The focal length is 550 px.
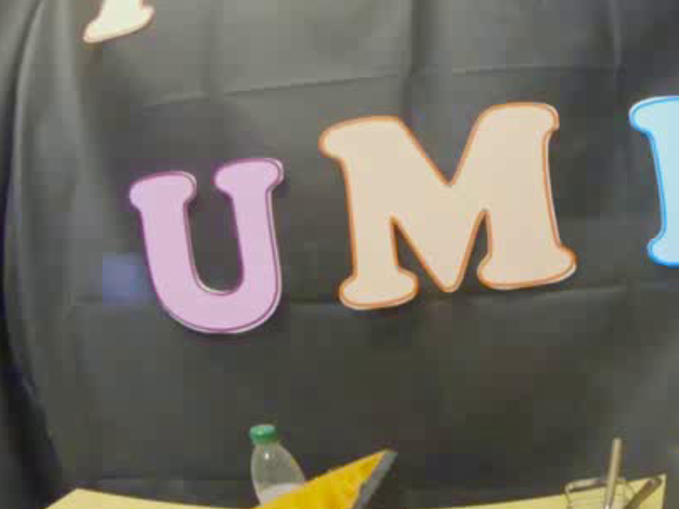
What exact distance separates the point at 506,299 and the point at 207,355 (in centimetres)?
51.0

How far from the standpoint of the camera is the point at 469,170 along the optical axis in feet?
2.665

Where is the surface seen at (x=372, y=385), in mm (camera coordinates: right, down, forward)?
(43, 234, 853)

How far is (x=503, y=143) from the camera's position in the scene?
80.0 cm

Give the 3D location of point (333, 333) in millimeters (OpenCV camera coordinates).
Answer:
(-13, 140, 866)

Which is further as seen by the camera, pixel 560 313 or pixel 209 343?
pixel 209 343

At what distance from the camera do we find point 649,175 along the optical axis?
74.8 cm

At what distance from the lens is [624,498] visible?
51.0cm

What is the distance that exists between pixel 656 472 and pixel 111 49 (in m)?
1.337

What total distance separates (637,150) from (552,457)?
59.1cm

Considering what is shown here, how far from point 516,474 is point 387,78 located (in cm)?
76.6

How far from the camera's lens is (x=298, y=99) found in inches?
34.76

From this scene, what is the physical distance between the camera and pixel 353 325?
0.858 meters

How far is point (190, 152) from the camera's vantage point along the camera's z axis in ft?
3.039

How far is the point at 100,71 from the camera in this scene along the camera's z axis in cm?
98.1

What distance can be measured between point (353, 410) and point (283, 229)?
0.345 metres

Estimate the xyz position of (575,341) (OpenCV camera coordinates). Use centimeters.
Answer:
(35.4, 15.8, 77.8)

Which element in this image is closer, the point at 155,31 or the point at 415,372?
the point at 415,372

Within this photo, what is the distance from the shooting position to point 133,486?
0.943 metres

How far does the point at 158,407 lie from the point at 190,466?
13.2cm

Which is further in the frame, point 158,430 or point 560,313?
point 158,430
